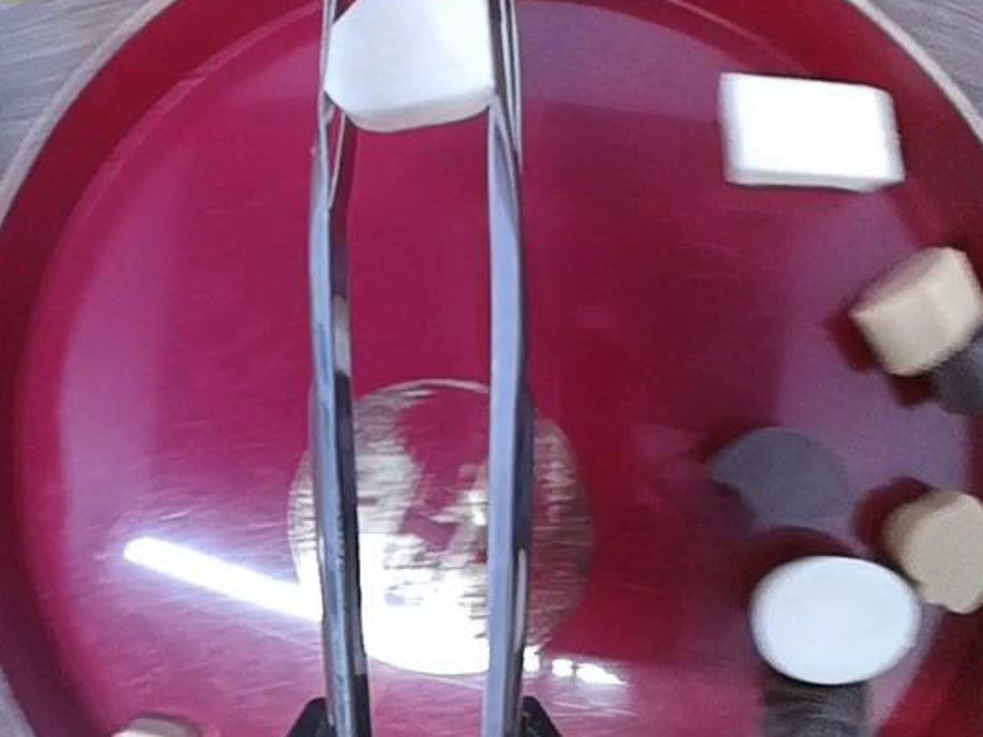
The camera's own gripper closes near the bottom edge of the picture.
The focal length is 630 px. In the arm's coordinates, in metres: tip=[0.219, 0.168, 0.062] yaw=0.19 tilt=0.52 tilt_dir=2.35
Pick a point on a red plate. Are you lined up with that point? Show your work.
Red plate: at (135, 379)
Where the gripper would land: (486, 626)
Gap right in the image ≈ -0.096 m
Gap up in the image ≈ 0.060 m
Image right, in the arm's axes = (cos(yaw), sin(yaw)) = (cos(0.19), sin(0.19)) = (0.982, 0.189)
Image up, in the arm's axes = (-sin(yaw), cos(yaw)) = (-0.189, 0.982)
Move = gap right × image right + gap up × image up = -0.096 × (0.982, 0.189) + 0.060 × (-0.189, 0.982) = (-0.106, 0.041) m
New position = tip + move = (0.219, 0.168) + (-0.106, 0.041) = (0.113, 0.209) m
Distance to move = √((-0.106)² + 0.041²) = 0.114 m
Lined up (within 0.02 m)? 0.114 ≥ 0.02, so no
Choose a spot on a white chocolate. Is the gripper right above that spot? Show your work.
White chocolate: at (941, 536)
Where the gripper would land: (486, 626)
Gap right in the image ≈ 0.101 m
Gap up in the image ≈ 0.022 m
Image right, in the arm's axes = (cos(yaw), sin(yaw)) = (cos(0.19), sin(0.19)) = (0.982, 0.189)
Image up, in the arm's axes = (-sin(yaw), cos(yaw)) = (-0.189, 0.982)
Move = gap right × image right + gap up × image up = 0.101 × (0.982, 0.189) + 0.022 × (-0.189, 0.982) = (0.095, 0.041) m
New position = tip + move = (0.219, 0.168) + (0.095, 0.041) = (0.314, 0.209) m
Distance to move = √(0.095² + 0.041²) = 0.103 m
Lined up (within 0.02 m)? 0.103 ≥ 0.02, so no
